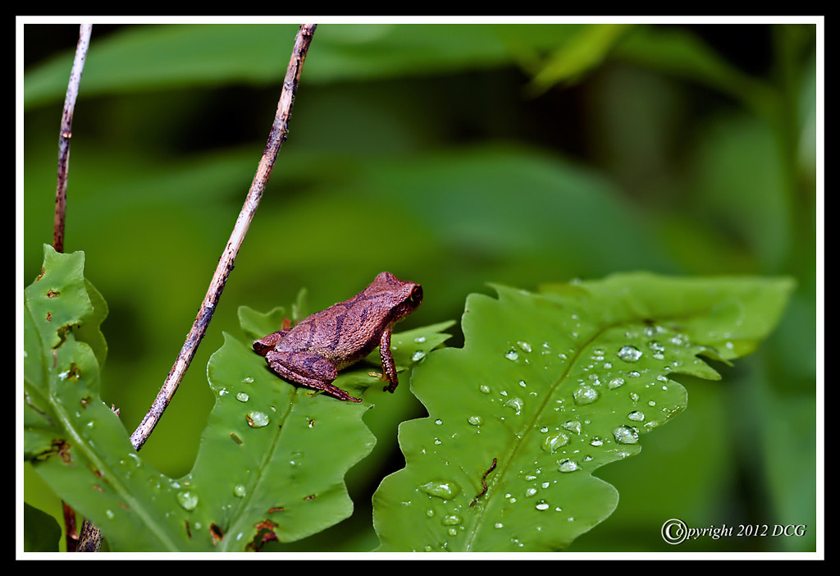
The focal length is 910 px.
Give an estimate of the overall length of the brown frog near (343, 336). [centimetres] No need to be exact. ~3 cm.
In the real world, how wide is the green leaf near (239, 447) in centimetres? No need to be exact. ~4 cm.
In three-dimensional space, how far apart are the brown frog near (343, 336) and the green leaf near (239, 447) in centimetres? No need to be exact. ~3 cm.
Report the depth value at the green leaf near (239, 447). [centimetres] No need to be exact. ~12 cm.
